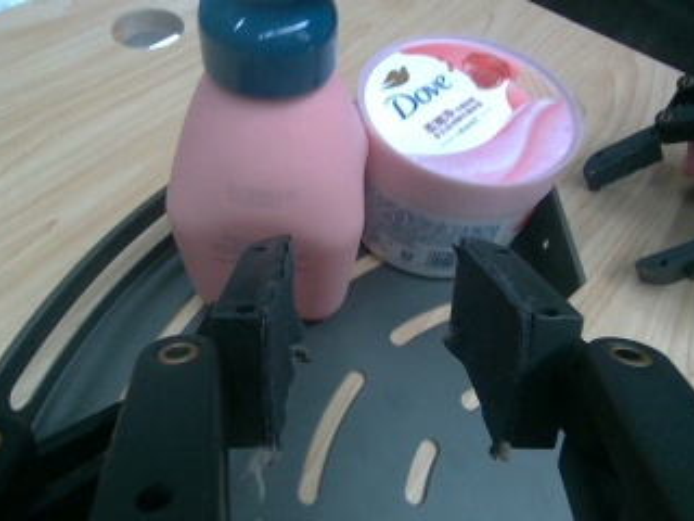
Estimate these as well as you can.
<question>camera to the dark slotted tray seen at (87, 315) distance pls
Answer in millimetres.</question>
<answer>197 mm.</answer>
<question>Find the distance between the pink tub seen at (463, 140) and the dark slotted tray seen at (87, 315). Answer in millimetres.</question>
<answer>172 mm.</answer>
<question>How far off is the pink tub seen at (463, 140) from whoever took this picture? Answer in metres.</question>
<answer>0.188 m.</answer>
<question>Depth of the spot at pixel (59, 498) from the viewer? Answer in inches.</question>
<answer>2.2 in.</answer>
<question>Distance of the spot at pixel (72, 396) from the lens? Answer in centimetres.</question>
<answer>18.7 cm.</answer>
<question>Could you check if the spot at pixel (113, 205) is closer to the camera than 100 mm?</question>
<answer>Nope.</answer>
